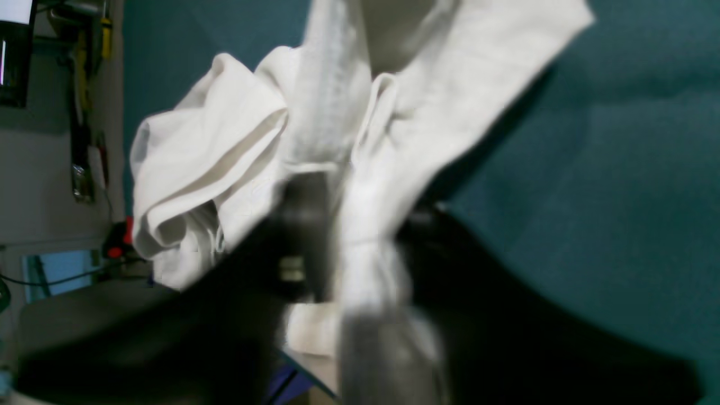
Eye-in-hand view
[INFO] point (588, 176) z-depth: 9.7cm
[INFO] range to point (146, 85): 49.2cm
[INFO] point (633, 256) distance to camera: 8.9cm
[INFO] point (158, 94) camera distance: 44.8cm
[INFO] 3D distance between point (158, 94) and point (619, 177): 53.7cm
